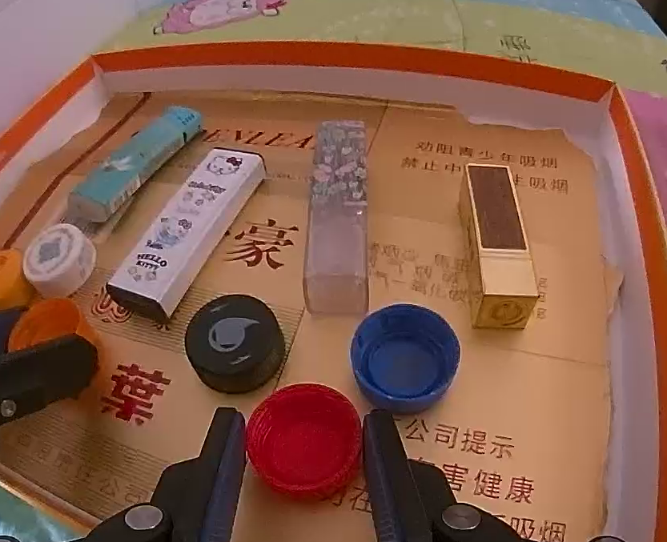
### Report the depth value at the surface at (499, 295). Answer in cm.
13.9 cm

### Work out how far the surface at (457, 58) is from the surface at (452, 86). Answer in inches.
0.6 in

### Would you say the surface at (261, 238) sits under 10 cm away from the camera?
no

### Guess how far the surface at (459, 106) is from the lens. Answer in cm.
23.0 cm

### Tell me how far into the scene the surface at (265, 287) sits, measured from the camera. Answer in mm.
167 mm

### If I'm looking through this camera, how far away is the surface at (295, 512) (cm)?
12.0 cm

